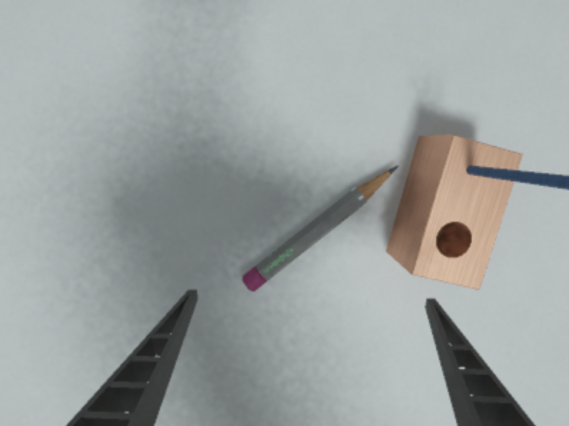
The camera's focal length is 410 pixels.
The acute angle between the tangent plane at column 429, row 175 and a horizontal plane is 90°.
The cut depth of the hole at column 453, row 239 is 3.0 centimeters.
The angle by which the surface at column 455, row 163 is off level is 0°.
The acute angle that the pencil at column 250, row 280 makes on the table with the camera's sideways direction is 38°.
